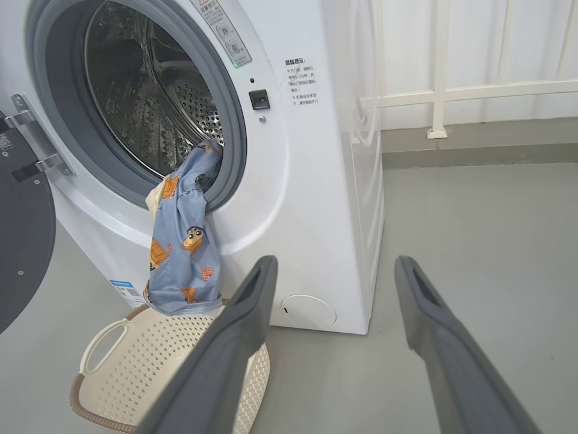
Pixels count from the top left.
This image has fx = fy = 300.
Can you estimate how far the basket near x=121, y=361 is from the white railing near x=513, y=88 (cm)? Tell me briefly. Between the white railing near x=513, y=88 and the basket near x=121, y=361, the distance is 130cm.
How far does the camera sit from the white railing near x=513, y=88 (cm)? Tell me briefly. The distance between the lens and the white railing near x=513, y=88 is 88cm.
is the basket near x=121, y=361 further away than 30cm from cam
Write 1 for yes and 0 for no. 1
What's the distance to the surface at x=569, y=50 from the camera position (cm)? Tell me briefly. The surface at x=569, y=50 is at a depth of 78cm.
